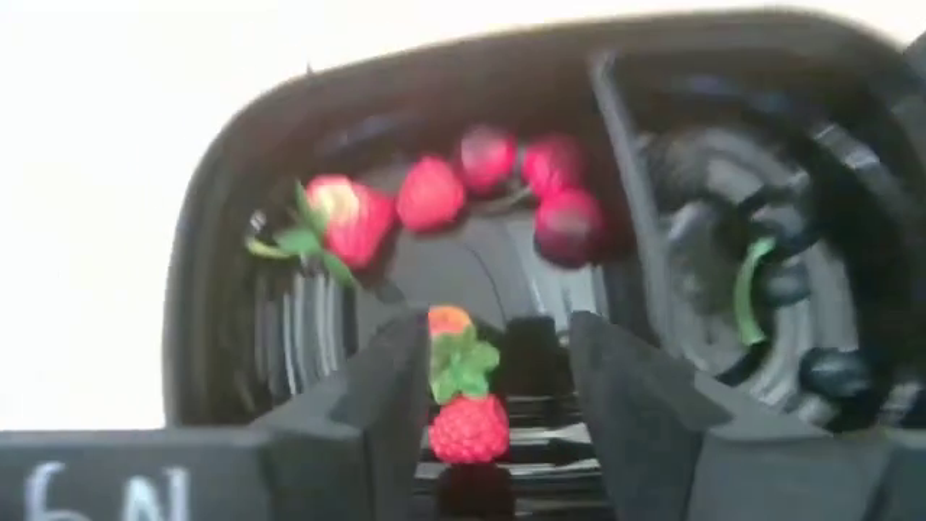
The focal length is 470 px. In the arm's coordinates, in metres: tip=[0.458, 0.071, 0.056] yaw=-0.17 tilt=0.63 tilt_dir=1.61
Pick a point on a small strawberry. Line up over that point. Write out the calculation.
Small strawberry: at (466, 424)
Where the gripper would land: (519, 357)
Offset right in the image ≈ -0.016 m
Offset up in the image ≈ -0.022 m
Image right, in the arm's axes = (cos(yaw), sin(yaw)) = (cos(-0.17), sin(-0.17)) = (0.986, -0.169)
Image up, in the arm's axes = (-sin(yaw), cos(yaw)) = (0.169, 0.986)
Move = offset right * image right + offset up * image up = -0.016 * (0.986, -0.169) + (-0.022) * (0.169, 0.986) = (-0.019, -0.019) m
New position = tip + move = (0.458, 0.071) + (-0.019, -0.019) = (0.439, 0.052) m
Distance to move = sqrt((-0.019)^2 + (-0.019)^2) = 0.027 m
Already lined up (within 0.02 m)? 0.027 >= 0.02, so no
